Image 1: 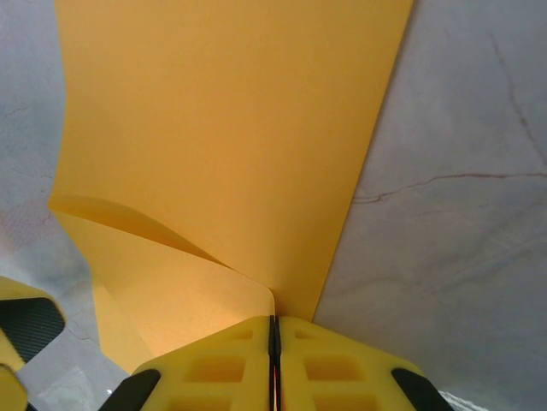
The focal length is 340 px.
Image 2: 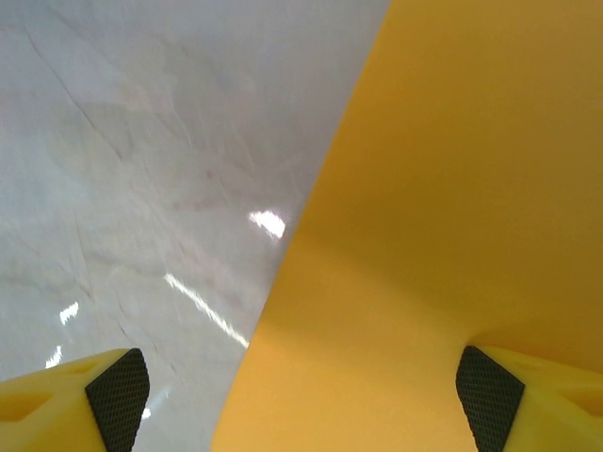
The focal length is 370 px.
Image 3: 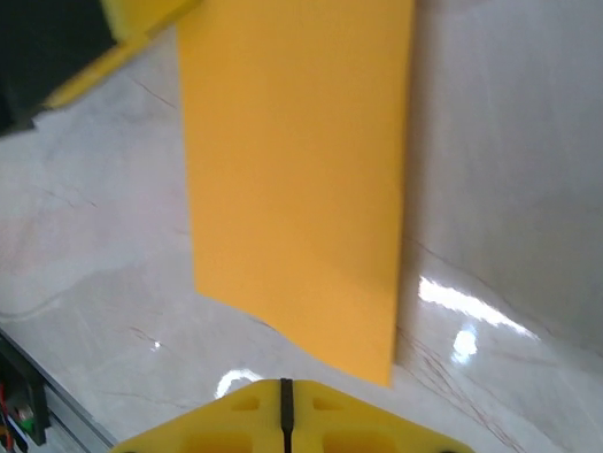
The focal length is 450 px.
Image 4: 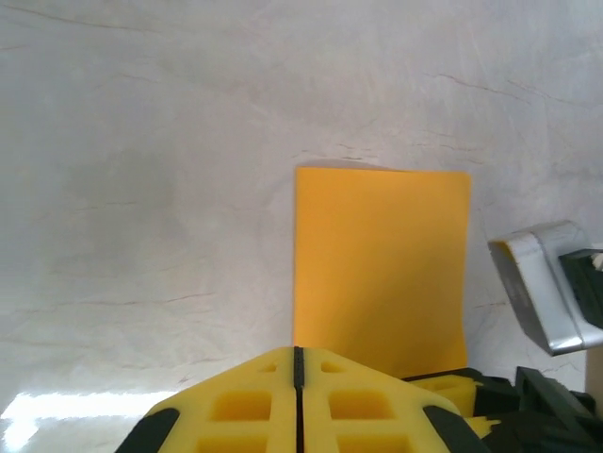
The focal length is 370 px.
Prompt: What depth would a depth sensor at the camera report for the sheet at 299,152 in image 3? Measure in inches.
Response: Approx. 5.4 inches

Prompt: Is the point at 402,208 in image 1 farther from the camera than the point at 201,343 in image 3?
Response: No

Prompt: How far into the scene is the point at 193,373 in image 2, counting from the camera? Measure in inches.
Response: Approx. 5.6 inches

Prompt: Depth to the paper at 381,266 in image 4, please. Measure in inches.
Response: Approx. 6.7 inches

